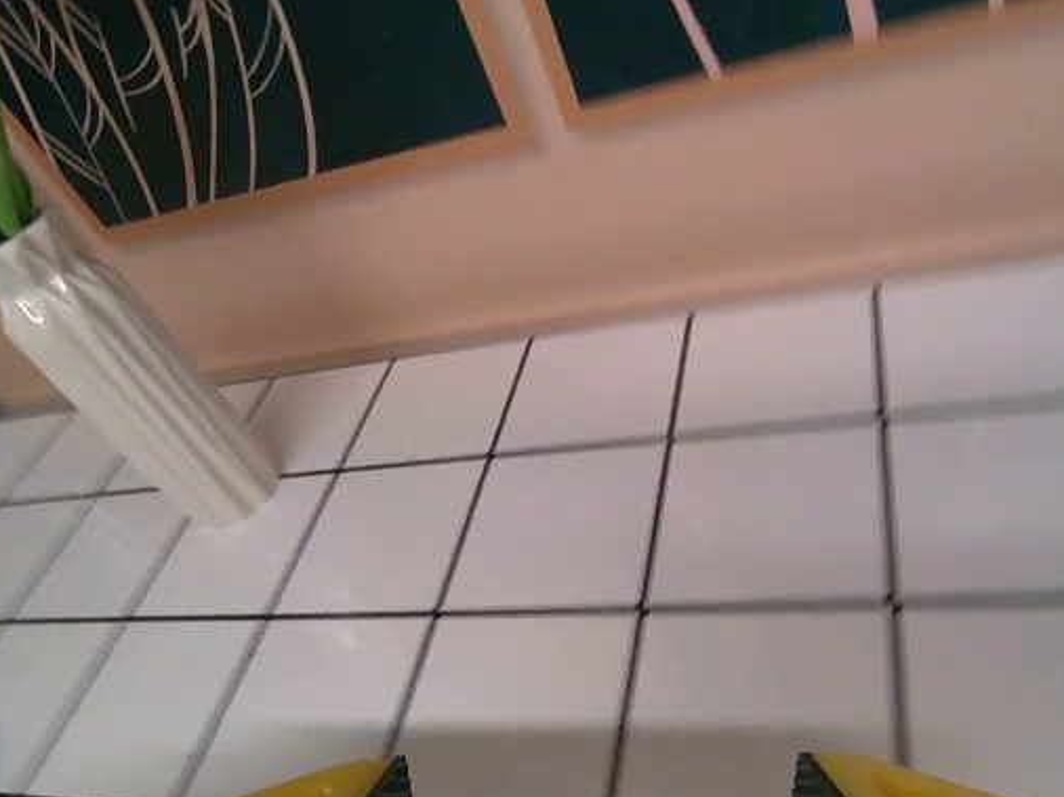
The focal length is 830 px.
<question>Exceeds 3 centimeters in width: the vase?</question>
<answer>Yes.</answer>
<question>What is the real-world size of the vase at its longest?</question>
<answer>18.0 centimeters.</answer>
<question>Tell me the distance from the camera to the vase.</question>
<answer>38.2 centimeters.</answer>
